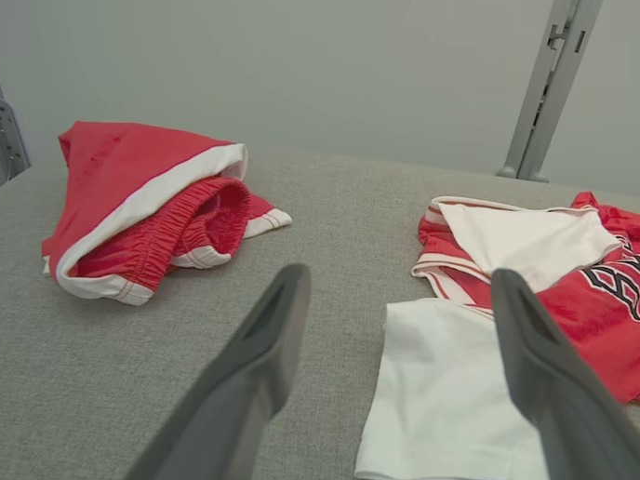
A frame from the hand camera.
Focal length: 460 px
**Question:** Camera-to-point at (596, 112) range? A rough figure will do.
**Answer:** Approximately 30 inches.

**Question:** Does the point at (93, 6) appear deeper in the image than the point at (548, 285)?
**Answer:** yep

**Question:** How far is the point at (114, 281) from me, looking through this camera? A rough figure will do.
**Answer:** Depth: 11 inches.

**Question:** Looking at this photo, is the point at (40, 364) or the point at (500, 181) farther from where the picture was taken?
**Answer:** It would be the point at (500, 181).

